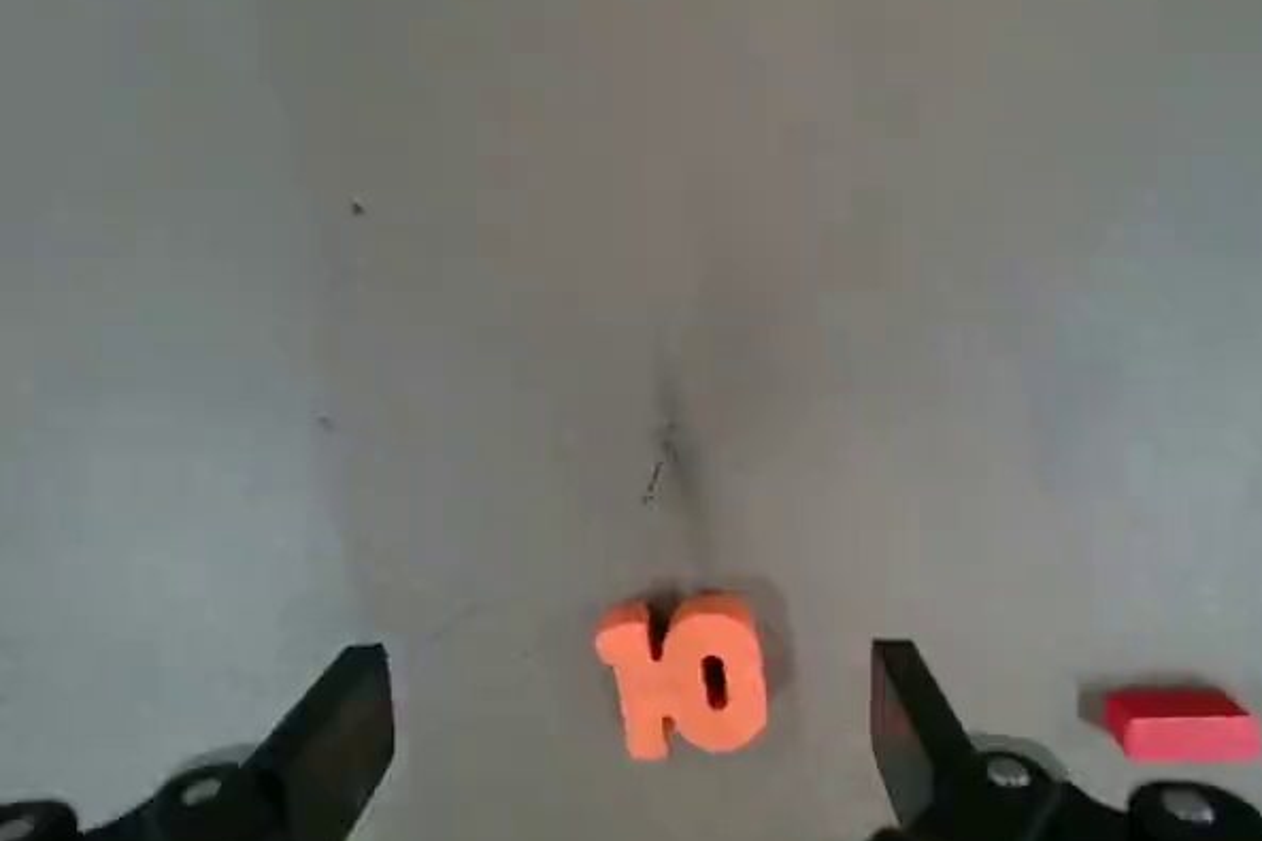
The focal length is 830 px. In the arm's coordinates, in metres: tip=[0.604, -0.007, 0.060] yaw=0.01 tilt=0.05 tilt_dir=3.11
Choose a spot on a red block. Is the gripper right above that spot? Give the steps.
Red block: at (1199, 727)
Spot straight below the gripper: (662, 550)
Error right in the image ≈ 0.132 m
Error up in the image ≈ -0.040 m
Image right, in the arm's axes = (cos(yaw), sin(yaw)) = (cos(0.01), sin(0.01)) = (1.000, 0.010)
Image up, in the arm's axes = (-sin(yaw), cos(yaw)) = (-0.010, 1.000)
Move = error right · image right + error up · image up = 0.132 · (1.000, 0.010) + (-0.040) · (-0.010, 1.000) = (0.132, -0.039) m
Target = tip + move = (0.604, -0.007) + (0.132, -0.039) = (0.736, -0.046) m
Distance to move = √(0.132² + (-0.039)²) = 0.138 m
Lined up (within 0.02 m)? 0.138 ≥ 0.02, so no
